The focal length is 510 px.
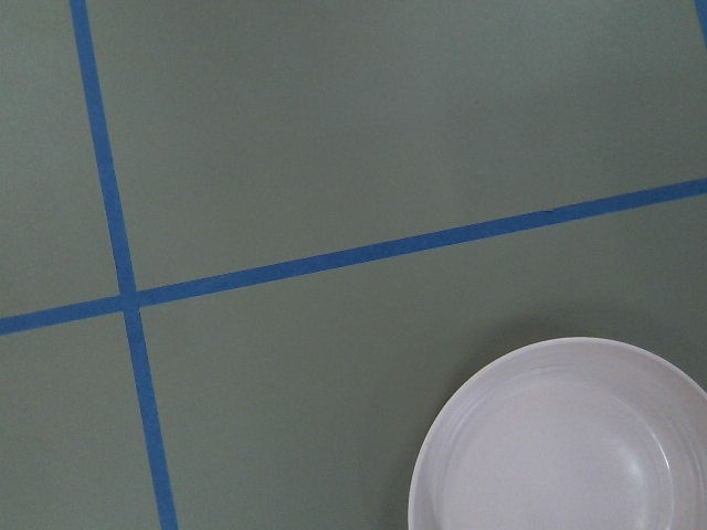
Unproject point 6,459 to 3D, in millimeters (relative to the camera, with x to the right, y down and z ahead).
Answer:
(-214, 119, 313)

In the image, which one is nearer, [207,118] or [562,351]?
[562,351]

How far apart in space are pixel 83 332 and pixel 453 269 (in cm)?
23.5

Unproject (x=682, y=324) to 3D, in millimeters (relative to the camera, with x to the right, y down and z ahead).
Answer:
(210, 36, 326)

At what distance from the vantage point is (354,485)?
316 mm

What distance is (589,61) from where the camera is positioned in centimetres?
33.6

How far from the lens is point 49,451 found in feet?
1.030

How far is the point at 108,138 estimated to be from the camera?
1.071 ft

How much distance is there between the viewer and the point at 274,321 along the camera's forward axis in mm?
322

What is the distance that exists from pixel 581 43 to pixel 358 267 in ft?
0.685

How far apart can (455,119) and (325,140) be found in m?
0.085

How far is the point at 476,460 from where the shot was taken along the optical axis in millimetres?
314

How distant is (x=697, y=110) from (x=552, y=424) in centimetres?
22.6

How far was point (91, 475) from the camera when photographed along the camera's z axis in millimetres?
314

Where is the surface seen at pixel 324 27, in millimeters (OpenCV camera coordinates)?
(-19, -156, 334)

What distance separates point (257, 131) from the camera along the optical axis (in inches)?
12.94

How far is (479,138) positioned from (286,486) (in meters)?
0.251

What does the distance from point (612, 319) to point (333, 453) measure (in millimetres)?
196

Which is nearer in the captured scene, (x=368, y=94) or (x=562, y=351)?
(x=562, y=351)

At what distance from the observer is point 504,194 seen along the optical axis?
1.081 feet
